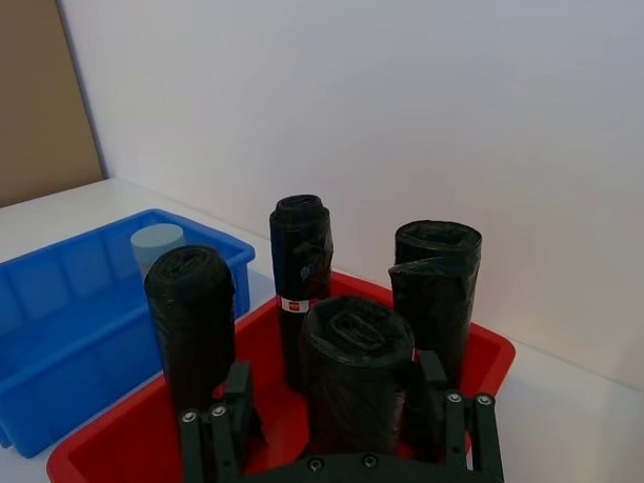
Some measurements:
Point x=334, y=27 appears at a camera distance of 38 centimetres.
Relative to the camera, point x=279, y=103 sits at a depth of 46 centimetres.
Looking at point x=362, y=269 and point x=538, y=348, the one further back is point x=362, y=269.
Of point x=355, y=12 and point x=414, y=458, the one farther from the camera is point x=355, y=12.
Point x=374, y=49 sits 37 centimetres from the camera.
